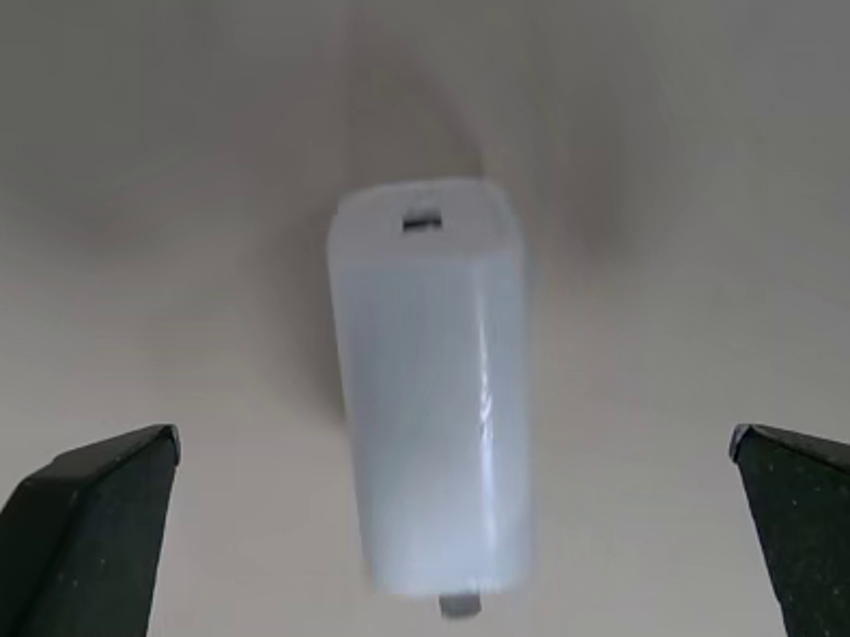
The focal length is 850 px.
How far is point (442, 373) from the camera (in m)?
0.100
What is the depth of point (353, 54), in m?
0.115
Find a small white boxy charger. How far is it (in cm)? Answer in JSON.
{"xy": [429, 390], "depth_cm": 10.1}
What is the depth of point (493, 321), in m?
0.098
